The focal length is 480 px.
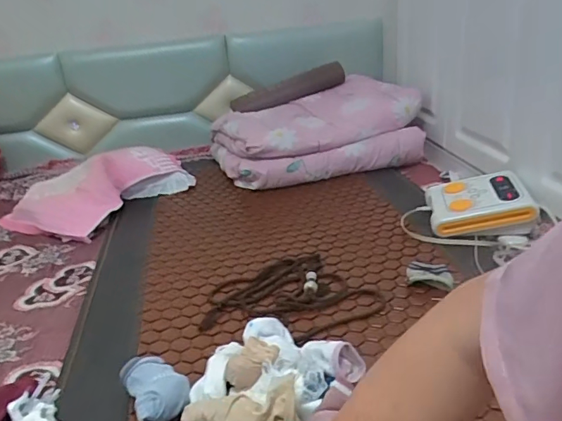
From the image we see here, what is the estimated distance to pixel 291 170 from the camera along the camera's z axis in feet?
4.280

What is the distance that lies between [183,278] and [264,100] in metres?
0.867

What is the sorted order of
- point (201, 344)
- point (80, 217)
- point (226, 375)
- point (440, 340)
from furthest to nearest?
point (80, 217) > point (201, 344) > point (226, 375) > point (440, 340)

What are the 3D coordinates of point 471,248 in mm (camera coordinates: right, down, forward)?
(367, 72, 927)

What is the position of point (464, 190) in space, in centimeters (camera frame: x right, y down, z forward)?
(39.5, -4.3, 103.5)

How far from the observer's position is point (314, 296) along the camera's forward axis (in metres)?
0.842

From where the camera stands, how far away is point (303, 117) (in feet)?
4.825

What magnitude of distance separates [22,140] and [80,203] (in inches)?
27.61

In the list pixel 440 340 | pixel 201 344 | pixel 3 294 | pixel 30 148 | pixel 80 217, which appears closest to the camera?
pixel 440 340

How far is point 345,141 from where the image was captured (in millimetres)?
1344

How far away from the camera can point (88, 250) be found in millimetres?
1114

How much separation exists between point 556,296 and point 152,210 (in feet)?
3.718

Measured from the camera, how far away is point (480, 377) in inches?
13.51

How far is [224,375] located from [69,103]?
4.576 ft

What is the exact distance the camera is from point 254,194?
131.9 centimetres

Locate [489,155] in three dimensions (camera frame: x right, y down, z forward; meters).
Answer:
(0.556, -0.148, 1.285)

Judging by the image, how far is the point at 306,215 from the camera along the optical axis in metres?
1.163

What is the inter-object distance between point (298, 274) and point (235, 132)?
0.636 meters

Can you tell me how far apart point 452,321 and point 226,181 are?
44.04 inches

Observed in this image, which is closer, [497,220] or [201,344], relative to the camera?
[201,344]

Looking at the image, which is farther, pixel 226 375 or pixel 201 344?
pixel 201 344

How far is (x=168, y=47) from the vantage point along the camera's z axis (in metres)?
1.660

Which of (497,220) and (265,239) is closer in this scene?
(497,220)
